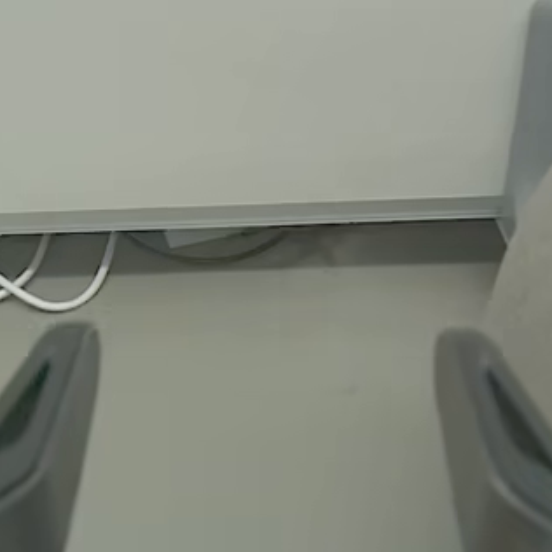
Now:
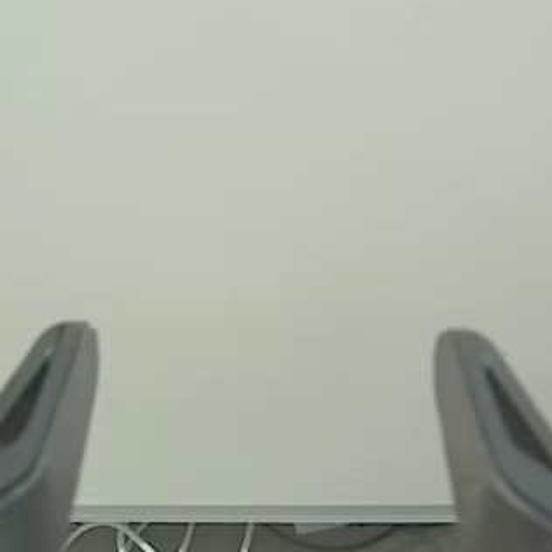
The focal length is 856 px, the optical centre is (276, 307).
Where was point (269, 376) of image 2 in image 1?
[108, 33]
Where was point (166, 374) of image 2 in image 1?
out of view
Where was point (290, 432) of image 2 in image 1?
[143, 111]
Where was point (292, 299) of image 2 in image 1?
out of view
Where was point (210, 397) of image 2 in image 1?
[35, 65]
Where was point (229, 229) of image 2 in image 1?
out of view
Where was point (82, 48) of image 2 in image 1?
out of view
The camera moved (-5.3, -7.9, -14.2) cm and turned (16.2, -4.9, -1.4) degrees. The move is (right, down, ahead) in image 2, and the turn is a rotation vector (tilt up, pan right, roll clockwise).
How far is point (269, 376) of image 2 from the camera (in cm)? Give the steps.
Match in image 1: (108, 33)
Lens distortion: small
Without the rotation = (108, 33) rotated by (-16.2, 4.9, 1.4) degrees = (193, 283)
Disparity in y = 283 - 376 = -93 px
Pixels from centre = 283 - 307 = -24 px
Depth = (focal length * move down - pixels from centre * move ahead) / disparity = (856 * (-7.9) - (-24) * (-14.2)) / (-93) = (-6762.4 - 340.8) / (-93) = -7103.2 / (-93) = 76.4 cm
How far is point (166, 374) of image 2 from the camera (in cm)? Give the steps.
Match in image 1: out of view, so can't triangulate
Depth ~ 76.1 cm
